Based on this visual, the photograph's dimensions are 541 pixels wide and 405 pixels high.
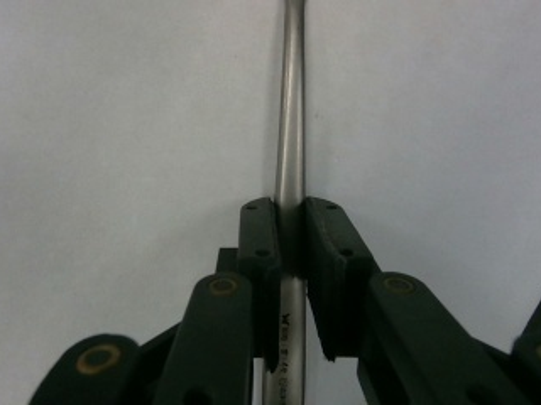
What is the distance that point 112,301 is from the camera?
0.361 ft

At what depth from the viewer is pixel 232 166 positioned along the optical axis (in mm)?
108

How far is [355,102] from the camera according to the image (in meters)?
0.109

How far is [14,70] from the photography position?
102 mm

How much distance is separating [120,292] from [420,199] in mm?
95

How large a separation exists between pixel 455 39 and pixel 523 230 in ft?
0.203

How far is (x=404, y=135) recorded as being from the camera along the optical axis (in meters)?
0.111

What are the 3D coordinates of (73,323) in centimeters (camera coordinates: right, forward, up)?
(-6.0, 11.0, -3.7)

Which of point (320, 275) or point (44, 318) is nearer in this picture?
point (320, 275)

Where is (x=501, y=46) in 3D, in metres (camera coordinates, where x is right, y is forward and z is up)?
(0.068, 0.109, 0.046)

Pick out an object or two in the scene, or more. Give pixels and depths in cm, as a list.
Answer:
- fork (289,127): 10.7 cm

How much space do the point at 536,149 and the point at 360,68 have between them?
0.195ft

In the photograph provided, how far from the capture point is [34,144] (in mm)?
104

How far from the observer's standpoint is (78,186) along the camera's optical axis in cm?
10.6

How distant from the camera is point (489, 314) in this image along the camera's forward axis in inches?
4.65

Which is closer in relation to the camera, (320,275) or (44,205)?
(320,275)

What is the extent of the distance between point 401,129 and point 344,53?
0.028 meters

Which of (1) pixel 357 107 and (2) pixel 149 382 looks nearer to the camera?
(2) pixel 149 382
